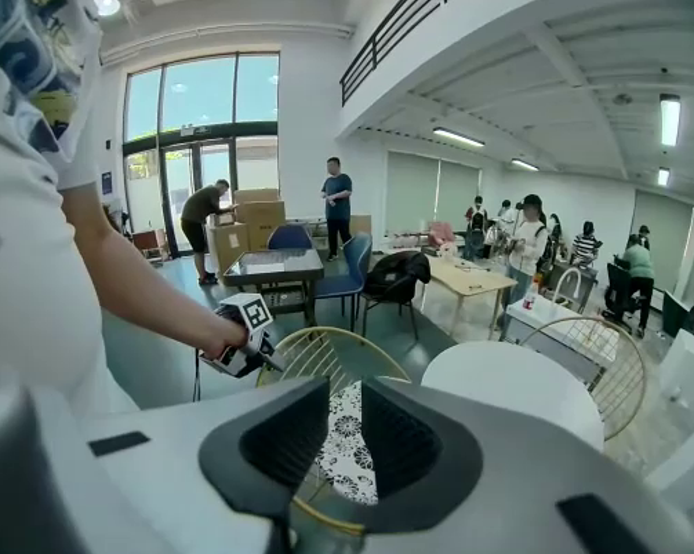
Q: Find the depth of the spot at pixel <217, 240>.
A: Around 2.57m.
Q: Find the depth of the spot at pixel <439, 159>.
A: Around 4.88m.
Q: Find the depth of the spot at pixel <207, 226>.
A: Around 2.68m.
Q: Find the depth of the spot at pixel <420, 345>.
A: Around 1.65m.
